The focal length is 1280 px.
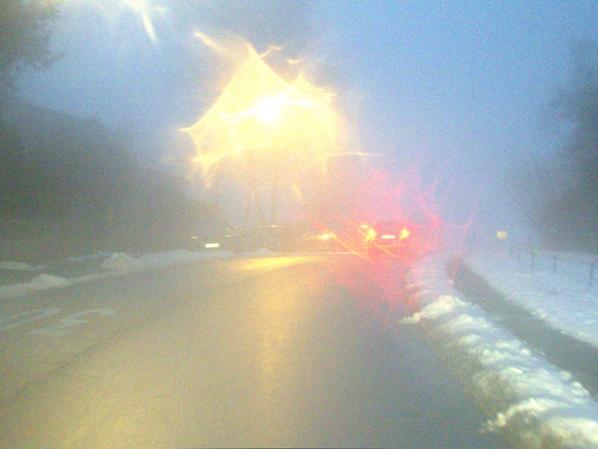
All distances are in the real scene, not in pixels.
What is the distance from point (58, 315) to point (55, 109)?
30.9 feet

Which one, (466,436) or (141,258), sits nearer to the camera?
(466,436)

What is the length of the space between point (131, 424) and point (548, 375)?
325cm

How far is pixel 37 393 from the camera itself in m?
10.2

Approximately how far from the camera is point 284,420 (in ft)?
29.2

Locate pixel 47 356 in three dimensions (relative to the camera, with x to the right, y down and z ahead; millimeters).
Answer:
(-2468, 1284, 12546)

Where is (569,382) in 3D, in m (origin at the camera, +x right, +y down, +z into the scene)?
(2.03, 1.18, 9.66)

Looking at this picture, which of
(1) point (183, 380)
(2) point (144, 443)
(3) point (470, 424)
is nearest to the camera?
(2) point (144, 443)

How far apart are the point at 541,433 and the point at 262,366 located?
14.2 ft

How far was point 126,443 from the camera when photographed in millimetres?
8066

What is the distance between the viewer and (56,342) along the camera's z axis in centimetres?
1397

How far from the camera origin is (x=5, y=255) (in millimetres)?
31613

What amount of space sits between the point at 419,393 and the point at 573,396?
1520mm

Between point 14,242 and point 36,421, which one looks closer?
point 36,421

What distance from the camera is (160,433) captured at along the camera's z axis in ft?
27.7

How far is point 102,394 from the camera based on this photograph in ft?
33.4

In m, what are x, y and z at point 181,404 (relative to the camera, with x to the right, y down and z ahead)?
(-0.91, 1.38, 9.91)

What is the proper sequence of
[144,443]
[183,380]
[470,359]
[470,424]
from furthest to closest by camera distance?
[470,359], [183,380], [470,424], [144,443]

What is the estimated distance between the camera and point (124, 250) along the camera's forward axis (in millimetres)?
33577

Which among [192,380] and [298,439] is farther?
[192,380]

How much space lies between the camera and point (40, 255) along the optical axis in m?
32.3

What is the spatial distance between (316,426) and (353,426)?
0.25m

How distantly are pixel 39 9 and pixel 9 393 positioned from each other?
26633 mm
